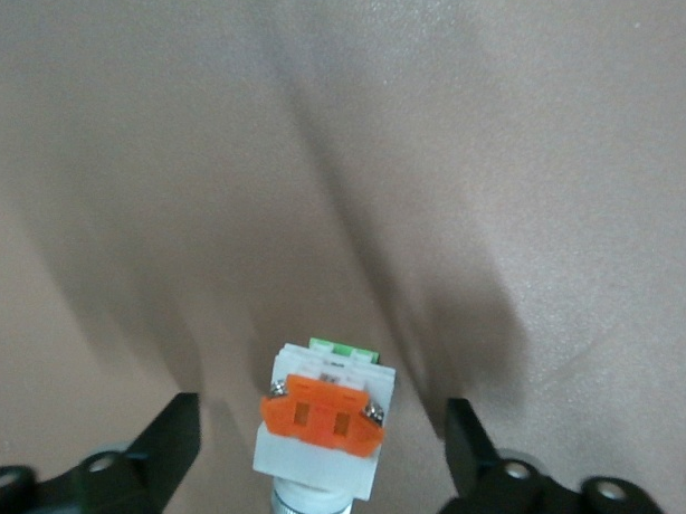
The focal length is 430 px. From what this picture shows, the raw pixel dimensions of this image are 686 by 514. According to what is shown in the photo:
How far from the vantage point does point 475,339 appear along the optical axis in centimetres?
13.9

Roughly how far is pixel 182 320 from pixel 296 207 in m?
0.059

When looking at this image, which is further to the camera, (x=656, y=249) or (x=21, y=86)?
(x=21, y=86)

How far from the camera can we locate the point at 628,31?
0.377 ft

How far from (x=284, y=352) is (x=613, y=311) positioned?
0.102 meters

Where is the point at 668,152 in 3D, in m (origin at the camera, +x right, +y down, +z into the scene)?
(0.091, -0.029, 0.119)

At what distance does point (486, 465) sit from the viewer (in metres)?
0.113

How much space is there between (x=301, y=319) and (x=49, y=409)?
0.113m

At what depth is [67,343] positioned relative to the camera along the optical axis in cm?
16.6

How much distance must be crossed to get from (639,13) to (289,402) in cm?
14.3

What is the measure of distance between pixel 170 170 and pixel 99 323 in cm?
6.5

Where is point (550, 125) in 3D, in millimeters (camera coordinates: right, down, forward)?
(59, -38, 123)

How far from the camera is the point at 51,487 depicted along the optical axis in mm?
104

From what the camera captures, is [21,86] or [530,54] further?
[21,86]

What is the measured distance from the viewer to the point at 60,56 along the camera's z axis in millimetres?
143

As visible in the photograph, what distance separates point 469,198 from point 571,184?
0.095ft

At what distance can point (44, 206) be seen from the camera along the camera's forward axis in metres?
0.155

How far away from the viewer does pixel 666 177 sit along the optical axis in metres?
0.120

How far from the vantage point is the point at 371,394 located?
126 mm

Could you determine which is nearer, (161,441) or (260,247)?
(161,441)

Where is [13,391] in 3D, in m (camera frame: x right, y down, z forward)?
(-0.132, 0.054, 0.174)
